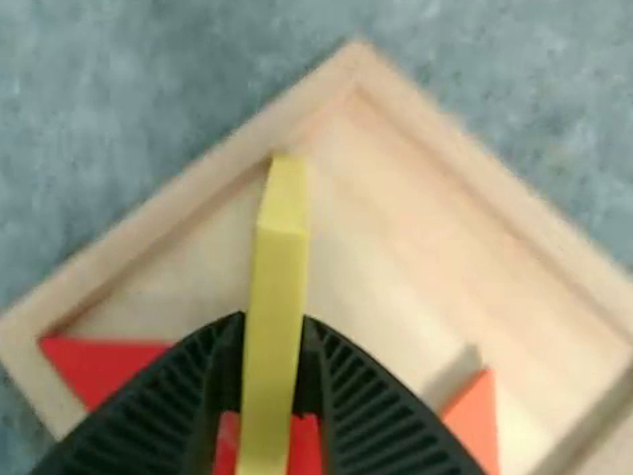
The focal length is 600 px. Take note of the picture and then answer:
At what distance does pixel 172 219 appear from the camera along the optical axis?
0.14 m

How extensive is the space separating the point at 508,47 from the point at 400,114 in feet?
0.13

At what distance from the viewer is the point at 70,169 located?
0.513ft

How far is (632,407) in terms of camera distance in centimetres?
14.2

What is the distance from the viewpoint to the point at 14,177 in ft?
0.51

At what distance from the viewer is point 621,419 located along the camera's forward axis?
0.14 metres

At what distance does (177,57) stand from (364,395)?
0.11m

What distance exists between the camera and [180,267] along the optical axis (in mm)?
144

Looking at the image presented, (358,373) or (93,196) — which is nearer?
(358,373)

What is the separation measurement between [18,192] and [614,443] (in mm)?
156

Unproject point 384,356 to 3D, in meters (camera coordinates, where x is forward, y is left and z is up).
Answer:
(0.144, -0.016, -0.028)

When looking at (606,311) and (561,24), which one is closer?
(606,311)

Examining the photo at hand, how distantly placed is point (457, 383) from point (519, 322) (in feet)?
0.07

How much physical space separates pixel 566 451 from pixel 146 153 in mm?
124

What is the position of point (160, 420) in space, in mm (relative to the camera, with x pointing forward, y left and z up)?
(93, 24, -28)

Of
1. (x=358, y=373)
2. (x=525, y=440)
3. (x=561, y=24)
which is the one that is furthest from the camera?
(x=561, y=24)

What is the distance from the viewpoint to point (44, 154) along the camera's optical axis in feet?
0.52

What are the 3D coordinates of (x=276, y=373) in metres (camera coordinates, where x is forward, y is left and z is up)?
(0.110, 0.007, -0.025)

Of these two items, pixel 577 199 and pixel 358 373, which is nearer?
pixel 358 373

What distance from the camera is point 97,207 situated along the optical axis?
15.4 centimetres

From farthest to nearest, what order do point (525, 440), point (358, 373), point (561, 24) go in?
1. point (561, 24)
2. point (525, 440)
3. point (358, 373)

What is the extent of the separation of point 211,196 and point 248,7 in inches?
2.41

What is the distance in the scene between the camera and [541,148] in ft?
0.53
